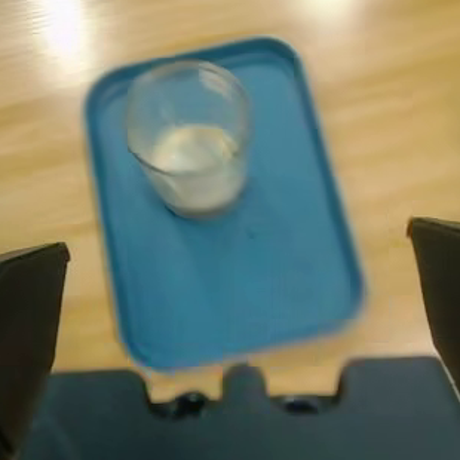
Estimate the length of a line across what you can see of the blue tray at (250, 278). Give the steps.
True size ≈ 17.0 cm
Edge pixels: (104, 229), (331, 176)
Apparent size = sqrt((331 - 104)^2 + (229 - 176)^2) = 233 px
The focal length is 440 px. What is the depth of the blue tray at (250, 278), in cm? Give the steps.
Distance from the camera = focal length * true size / apparent size = 440 * 17.0 / 233 = 32.1 cm
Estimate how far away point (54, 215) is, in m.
0.328
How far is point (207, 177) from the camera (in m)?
0.264
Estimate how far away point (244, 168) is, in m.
0.296
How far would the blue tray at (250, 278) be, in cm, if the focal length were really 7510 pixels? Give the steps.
Distance from the camera = focal length * true size / apparent size = 7510 * 17.0 / 233 = 547.9 cm
